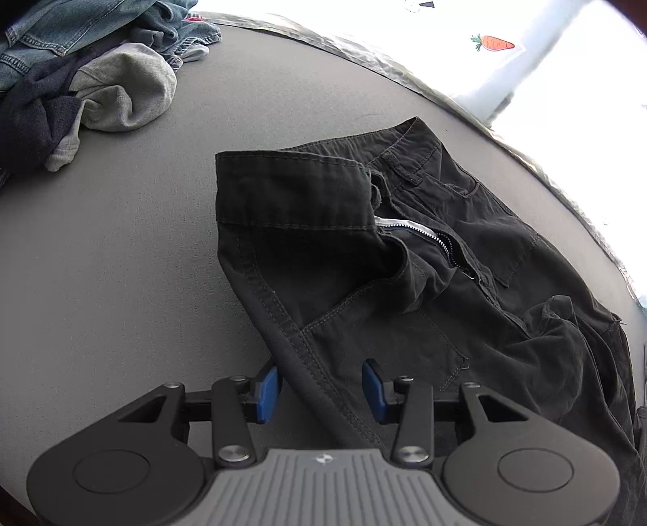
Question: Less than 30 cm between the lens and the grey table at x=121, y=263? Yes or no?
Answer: yes

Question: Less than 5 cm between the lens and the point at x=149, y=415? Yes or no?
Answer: no

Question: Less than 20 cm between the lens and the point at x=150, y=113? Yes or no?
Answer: no

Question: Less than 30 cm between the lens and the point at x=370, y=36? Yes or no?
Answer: no

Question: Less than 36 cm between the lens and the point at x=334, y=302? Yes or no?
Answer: yes

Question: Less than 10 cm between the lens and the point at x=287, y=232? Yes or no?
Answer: no

